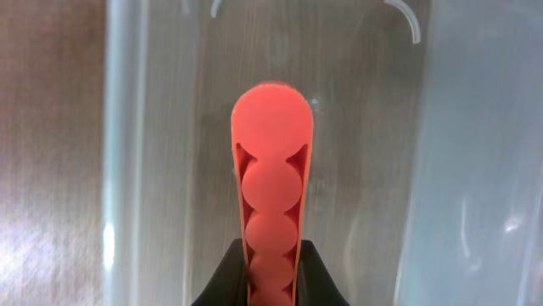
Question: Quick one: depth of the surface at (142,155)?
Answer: about 184mm

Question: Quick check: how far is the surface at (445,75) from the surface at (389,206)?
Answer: about 108mm

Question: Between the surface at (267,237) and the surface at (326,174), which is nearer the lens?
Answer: the surface at (267,237)

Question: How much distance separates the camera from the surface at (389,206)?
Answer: about 214mm

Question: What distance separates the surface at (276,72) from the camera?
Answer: about 190mm

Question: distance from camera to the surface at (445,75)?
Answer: about 206mm

